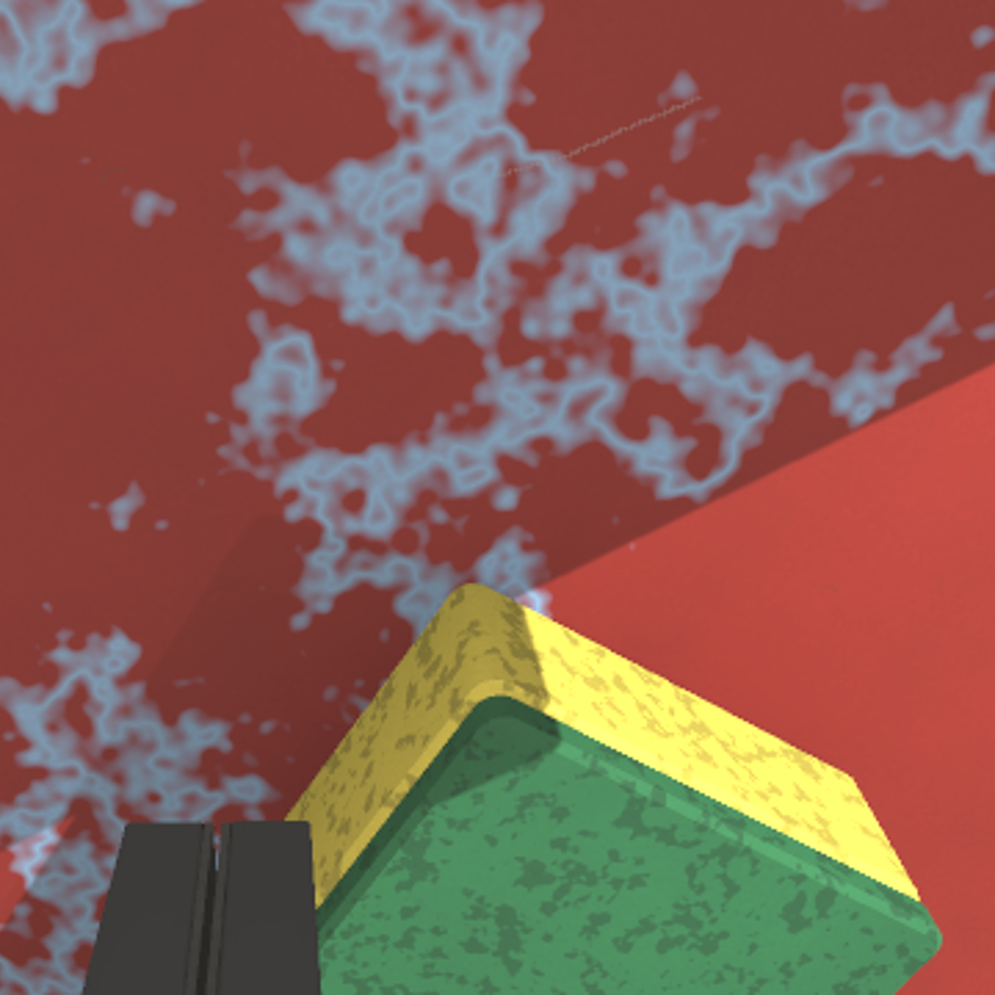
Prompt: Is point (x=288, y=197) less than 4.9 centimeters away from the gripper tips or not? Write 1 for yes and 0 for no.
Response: 0

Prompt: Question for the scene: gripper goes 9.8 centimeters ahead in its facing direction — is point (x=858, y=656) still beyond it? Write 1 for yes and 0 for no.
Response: 0

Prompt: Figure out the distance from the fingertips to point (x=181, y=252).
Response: Approximately 7 centimeters

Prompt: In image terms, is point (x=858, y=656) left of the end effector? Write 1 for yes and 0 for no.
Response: 0

